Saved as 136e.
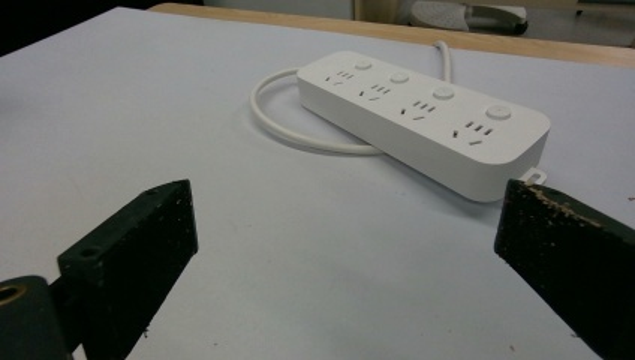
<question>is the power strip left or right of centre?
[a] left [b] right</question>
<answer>b</answer>
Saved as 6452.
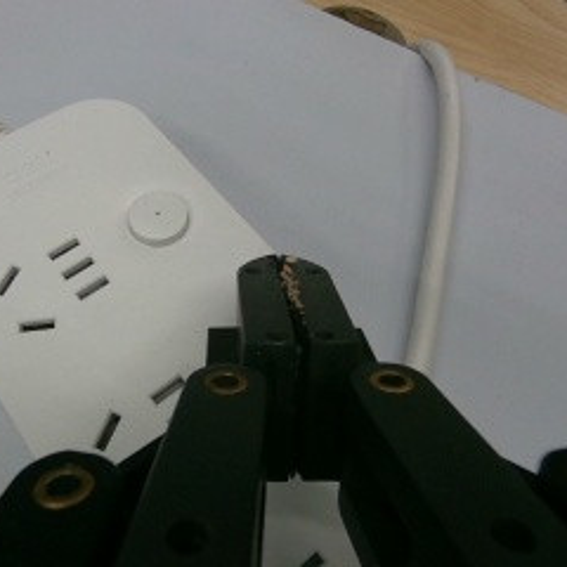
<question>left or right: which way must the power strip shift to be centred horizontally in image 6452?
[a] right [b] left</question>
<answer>a</answer>
